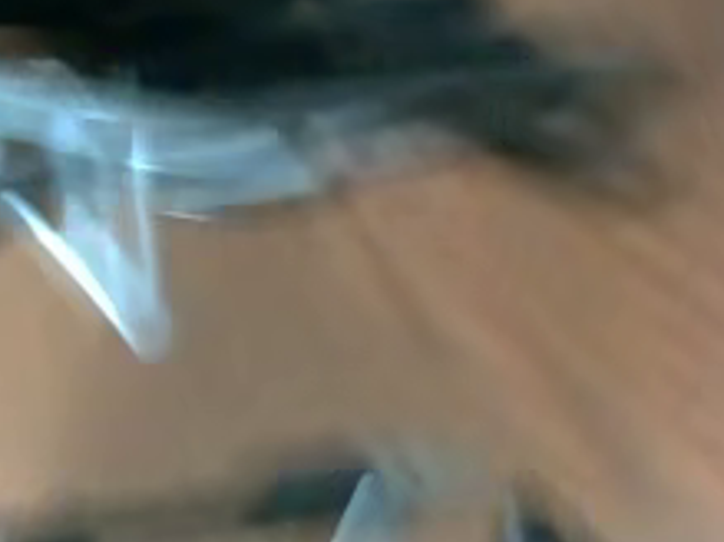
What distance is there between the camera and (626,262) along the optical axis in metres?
0.265

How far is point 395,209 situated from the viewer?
324 millimetres

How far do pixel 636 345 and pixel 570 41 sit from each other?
0.087 m

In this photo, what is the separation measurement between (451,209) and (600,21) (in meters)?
0.065

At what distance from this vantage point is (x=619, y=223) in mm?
269

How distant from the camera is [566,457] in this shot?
0.263 metres

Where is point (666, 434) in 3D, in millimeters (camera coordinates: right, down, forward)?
(67, 36, 247)

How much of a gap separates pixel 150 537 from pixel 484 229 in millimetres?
165

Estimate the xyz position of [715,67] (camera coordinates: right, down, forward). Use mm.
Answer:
(83, -49, 260)

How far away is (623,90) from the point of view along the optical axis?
27.7cm

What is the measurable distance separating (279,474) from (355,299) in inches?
2.31

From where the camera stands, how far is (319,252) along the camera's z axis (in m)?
0.344

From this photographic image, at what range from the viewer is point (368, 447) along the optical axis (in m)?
0.309

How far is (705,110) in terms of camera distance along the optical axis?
26.0 cm

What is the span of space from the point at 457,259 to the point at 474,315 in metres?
0.018

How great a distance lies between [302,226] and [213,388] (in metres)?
0.065

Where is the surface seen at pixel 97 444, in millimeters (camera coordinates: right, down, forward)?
(-101, 66, 405)

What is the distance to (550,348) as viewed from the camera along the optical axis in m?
0.274
